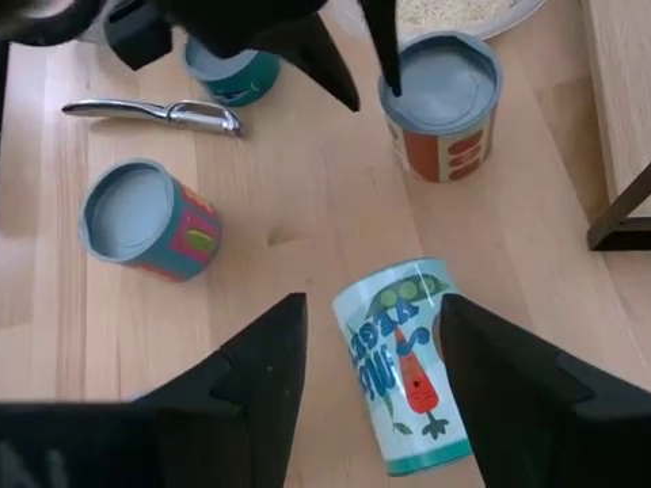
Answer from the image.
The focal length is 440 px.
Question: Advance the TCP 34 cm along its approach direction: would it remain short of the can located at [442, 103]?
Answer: no

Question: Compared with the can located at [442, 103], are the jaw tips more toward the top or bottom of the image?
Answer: The jaw tips are closer to the bottom edge than the can located at [442, 103].

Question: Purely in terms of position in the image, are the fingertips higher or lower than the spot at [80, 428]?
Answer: In the image, the fingertips appear higher than the spot at [80, 428].

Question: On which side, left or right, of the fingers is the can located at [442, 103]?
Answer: I'm going with right.

